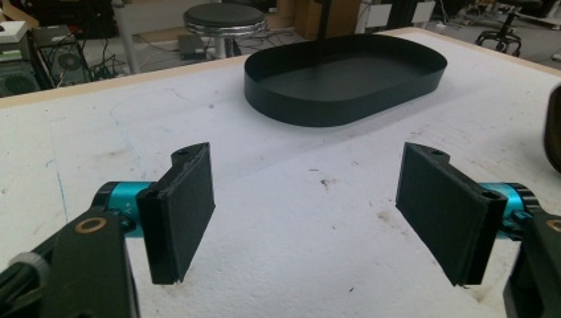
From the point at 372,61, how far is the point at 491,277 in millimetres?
358

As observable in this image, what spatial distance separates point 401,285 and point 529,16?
15.814 ft

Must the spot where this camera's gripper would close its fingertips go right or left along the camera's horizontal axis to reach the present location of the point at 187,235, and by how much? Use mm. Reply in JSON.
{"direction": "left", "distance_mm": 36}

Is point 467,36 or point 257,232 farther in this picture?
point 467,36

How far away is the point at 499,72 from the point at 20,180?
0.61m

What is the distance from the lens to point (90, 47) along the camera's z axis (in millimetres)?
2103

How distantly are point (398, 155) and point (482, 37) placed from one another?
125.72 inches

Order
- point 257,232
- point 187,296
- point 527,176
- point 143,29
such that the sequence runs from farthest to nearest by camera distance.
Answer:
point 143,29
point 527,176
point 257,232
point 187,296

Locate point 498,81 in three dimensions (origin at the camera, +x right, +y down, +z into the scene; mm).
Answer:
(320, -114, 419)

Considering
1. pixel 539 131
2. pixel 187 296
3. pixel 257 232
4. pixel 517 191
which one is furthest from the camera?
pixel 539 131

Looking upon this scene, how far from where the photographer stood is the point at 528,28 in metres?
3.42

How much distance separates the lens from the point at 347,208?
21.1 cm

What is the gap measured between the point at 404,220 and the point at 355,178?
51mm

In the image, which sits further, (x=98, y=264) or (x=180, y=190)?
(x=180, y=190)

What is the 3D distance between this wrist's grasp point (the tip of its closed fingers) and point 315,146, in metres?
0.16

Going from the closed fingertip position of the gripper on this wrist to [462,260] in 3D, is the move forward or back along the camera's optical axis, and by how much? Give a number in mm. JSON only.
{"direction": "back", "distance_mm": 38}

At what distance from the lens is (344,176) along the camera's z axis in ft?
0.78

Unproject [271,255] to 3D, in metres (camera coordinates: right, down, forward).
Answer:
(-0.005, 0.059, 0.178)

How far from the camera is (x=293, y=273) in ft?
0.56

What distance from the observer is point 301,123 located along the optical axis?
0.950 ft

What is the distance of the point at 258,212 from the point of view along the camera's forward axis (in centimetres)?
20.3

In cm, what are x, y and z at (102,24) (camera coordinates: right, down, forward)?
(-135.9, -102.6, 217.2)

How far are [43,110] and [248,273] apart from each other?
10.88 inches

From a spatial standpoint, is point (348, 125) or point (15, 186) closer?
point (15, 186)

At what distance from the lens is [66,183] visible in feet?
0.70

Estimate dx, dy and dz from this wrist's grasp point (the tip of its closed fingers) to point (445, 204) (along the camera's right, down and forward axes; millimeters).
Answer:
(38, 6, -31)

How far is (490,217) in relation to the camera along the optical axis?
0.07 metres
